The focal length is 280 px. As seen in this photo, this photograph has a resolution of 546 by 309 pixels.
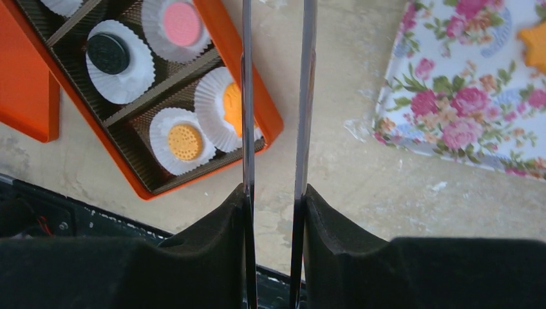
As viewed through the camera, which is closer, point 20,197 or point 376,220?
point 376,220

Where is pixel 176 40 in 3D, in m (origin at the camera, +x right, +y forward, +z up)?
(-0.113, 0.308, 0.131)

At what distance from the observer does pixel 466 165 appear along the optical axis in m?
0.294

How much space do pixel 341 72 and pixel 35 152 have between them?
0.499 m

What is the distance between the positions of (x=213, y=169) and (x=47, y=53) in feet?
0.746

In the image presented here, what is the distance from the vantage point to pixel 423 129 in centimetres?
28.8

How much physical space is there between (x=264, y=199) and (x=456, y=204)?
22.9 centimetres

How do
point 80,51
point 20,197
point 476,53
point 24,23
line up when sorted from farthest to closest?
1. point 20,197
2. point 80,51
3. point 24,23
4. point 476,53

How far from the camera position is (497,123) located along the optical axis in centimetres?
26.8

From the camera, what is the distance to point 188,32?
0.301 metres

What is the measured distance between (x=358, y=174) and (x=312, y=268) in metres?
0.258

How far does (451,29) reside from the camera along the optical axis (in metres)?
0.249

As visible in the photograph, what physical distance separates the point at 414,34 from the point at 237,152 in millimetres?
215

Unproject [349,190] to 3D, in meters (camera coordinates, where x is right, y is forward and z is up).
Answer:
(0.086, 0.340, -0.038)

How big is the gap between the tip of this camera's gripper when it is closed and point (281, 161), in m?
0.199

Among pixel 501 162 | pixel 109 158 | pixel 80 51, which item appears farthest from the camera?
pixel 109 158

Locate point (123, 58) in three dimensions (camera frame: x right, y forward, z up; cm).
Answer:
(-18.3, 32.7, 11.8)

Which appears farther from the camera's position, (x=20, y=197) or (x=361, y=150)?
(x=20, y=197)

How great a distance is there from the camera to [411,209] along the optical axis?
0.329 m

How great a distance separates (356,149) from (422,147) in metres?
0.068

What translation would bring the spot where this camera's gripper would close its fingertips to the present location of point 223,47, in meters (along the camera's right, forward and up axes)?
(-0.049, 0.107, 0.118)

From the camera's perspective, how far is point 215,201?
15.74 inches

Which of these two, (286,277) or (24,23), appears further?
(286,277)

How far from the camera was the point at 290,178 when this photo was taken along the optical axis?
35.5cm

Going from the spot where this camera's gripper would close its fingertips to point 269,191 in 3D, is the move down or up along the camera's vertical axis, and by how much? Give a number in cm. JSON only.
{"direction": "down", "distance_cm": 2.7}

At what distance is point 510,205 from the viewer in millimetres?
298

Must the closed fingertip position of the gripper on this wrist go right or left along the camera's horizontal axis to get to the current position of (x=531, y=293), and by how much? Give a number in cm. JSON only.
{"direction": "right", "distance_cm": 2.9}
